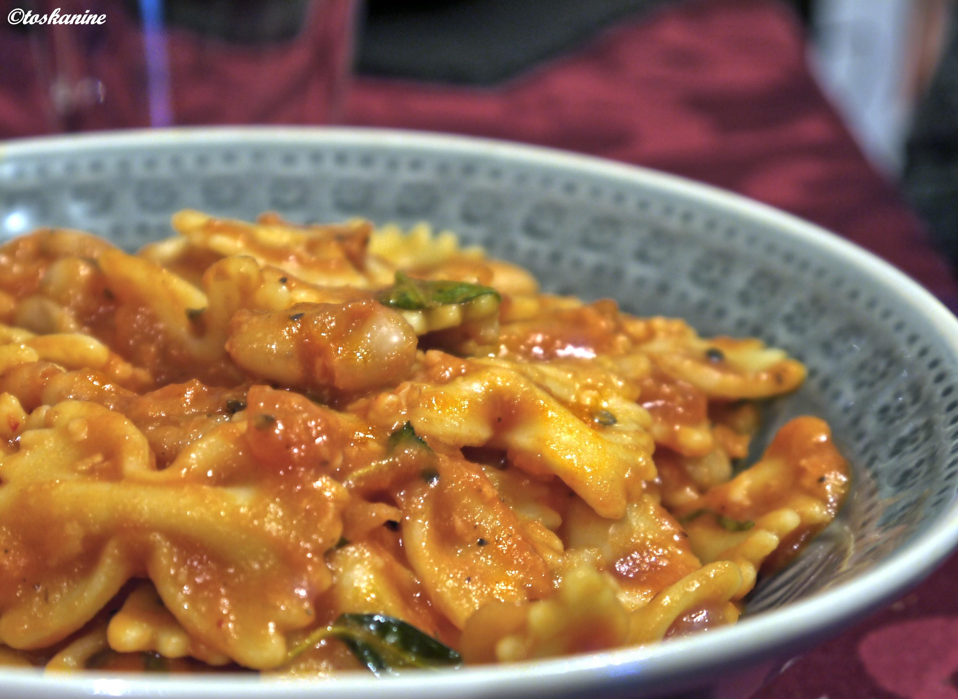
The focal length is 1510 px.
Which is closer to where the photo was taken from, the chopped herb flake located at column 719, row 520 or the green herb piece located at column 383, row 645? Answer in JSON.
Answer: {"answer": "green herb piece"}
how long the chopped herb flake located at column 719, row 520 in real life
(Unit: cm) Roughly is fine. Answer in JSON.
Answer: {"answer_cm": 1}
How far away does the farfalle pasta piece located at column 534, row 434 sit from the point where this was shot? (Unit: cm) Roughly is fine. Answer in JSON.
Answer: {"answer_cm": 22}
